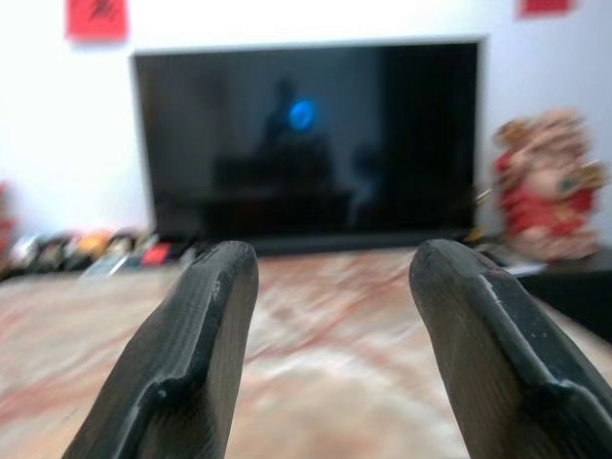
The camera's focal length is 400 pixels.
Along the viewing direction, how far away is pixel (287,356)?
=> Approximately 428 millimetres
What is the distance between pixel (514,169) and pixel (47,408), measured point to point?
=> Approximately 1256 millimetres
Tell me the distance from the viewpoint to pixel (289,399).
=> Approximately 357 millimetres
